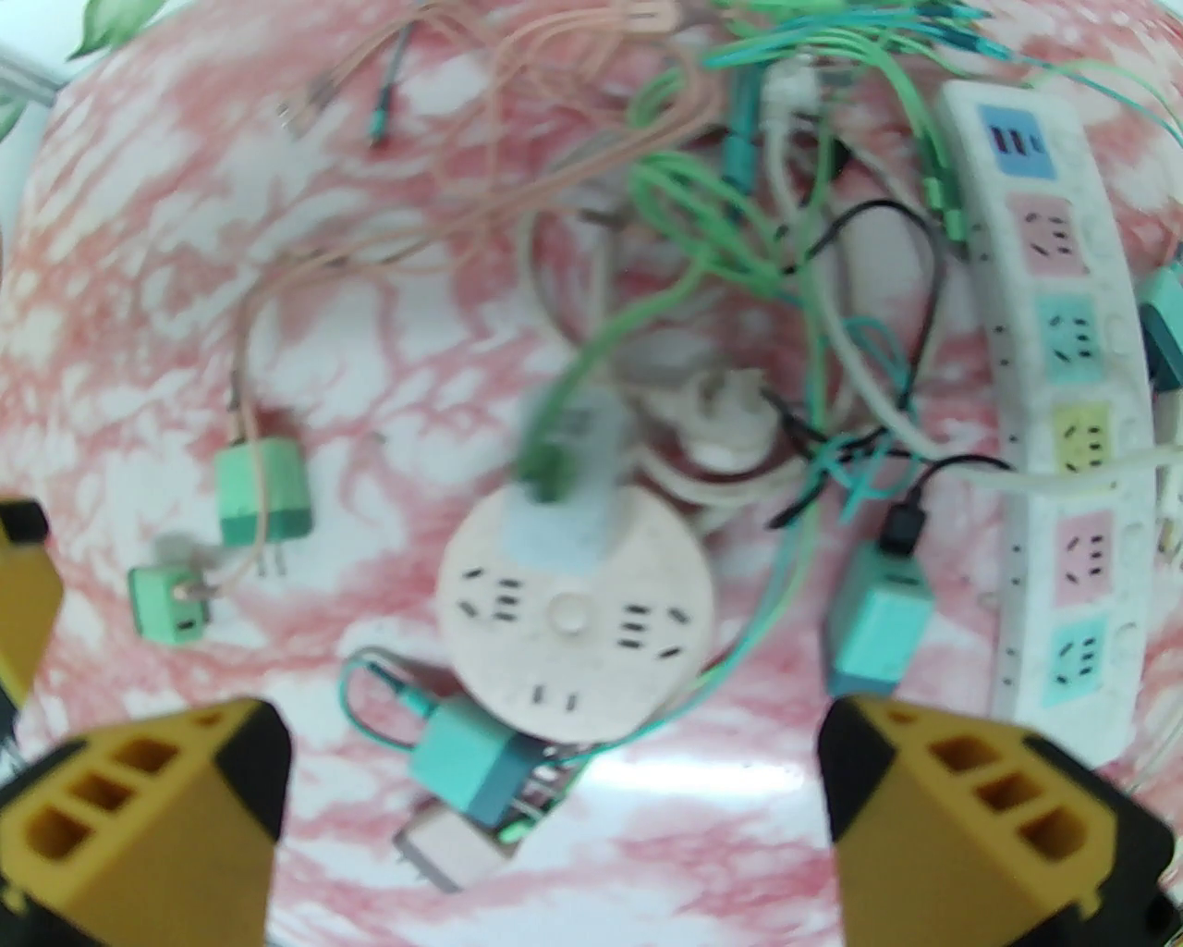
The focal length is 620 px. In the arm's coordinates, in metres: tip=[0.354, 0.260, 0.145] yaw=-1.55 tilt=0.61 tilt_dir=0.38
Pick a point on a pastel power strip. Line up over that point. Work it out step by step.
Pastel power strip: pixel (1063, 416)
Going straight down, the gripper lands at: (645, 624)
Error right in the image ≈ 0.164 m
Error up in the image ≈ 0.066 m
Image right, in the arm's axes = (cos(yaw), sin(yaw)) = (cos(-1.55), sin(-1.55)) = (0.021, -1.000)
Image up, in the arm's axes = (-sin(yaw), cos(yaw)) = (1.000, 0.021)
Move = error right × image right + error up × image up = 0.164 × (0.021, -1.000) + 0.066 × (1.000, 0.021) = (0.069, -0.163) m
Goal = tip + move = (0.354, 0.260) + (0.069, -0.163) = (0.423, 0.097) m
Length of the move = √(0.069² + (-0.163)²) = 0.177 m
Lined up already (within 0.02 m)? 0.177 ≥ 0.02, so no
